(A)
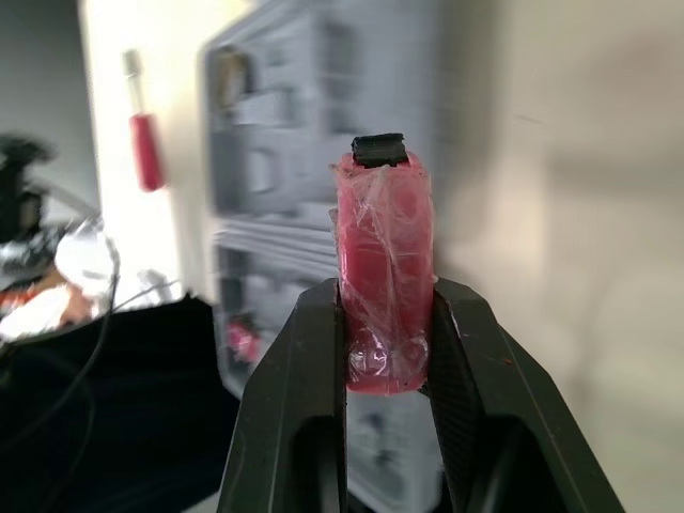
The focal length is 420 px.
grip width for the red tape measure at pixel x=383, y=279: 0.02 meters
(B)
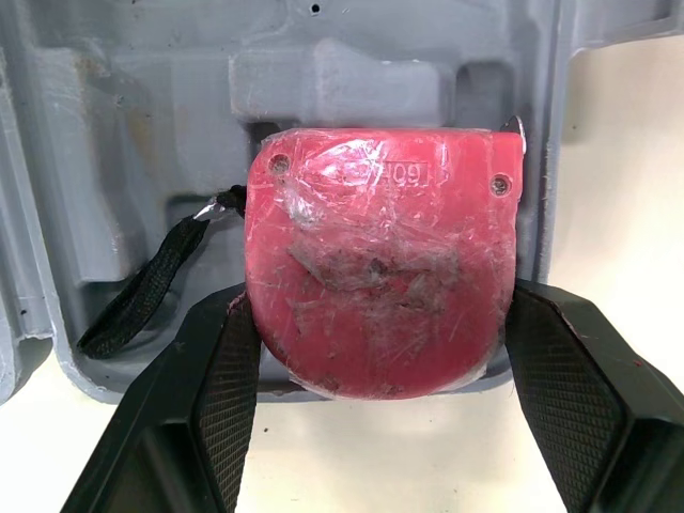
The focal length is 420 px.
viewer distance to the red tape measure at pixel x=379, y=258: 0.08 meters
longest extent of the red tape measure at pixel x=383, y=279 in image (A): 0.05 meters
